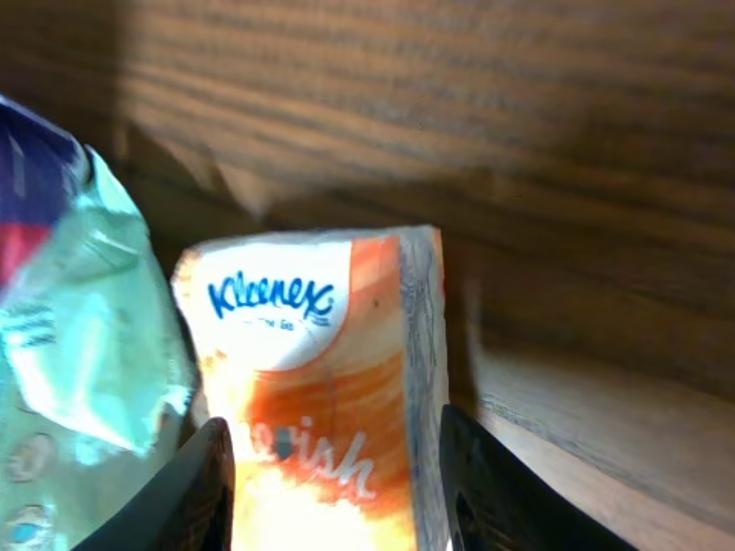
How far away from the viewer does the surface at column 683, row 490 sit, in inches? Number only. 4.3
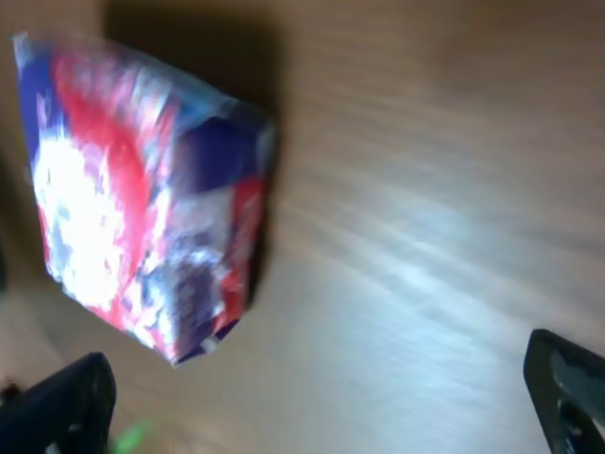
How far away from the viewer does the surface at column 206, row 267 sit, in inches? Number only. 6.7
